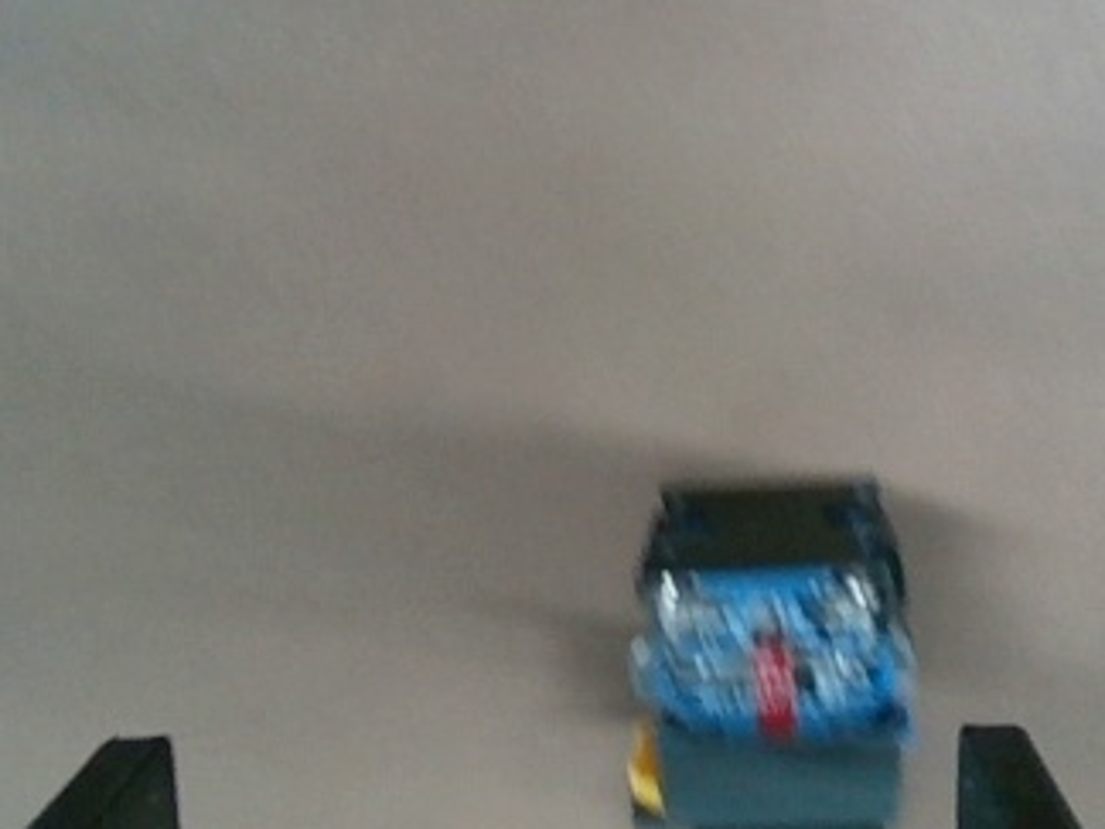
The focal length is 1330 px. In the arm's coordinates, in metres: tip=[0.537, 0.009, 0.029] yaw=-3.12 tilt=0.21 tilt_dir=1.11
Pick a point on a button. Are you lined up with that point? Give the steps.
Button: at (779, 745)
Where the gripper would land: (615, 598)
Error right in the picture ~ 0.025 m
Error up in the picture ~ -0.007 m
Picture right, in the arm's axes = (cos(yaw), sin(yaw)) = (cos(-3.12), sin(-3.12)) = (-1.000, -0.022)
Picture up, in the arm's axes = (-sin(yaw), cos(yaw)) = (0.022, -1.000)
Move = error right * picture right + error up * picture up = 0.025 * (-1.000, -0.022) + (-0.007) * (0.022, -1.000) = (-0.025, 0.006) m
Target = tip + move = (0.537, 0.009) + (-0.025, 0.006) = (0.512, 0.015) m
Length of the move = sqrt((-0.025)**2 + 0.006**2) = 0.026 m
Lined up (within 0.02 m)? 0.026 >= 0.02, so no
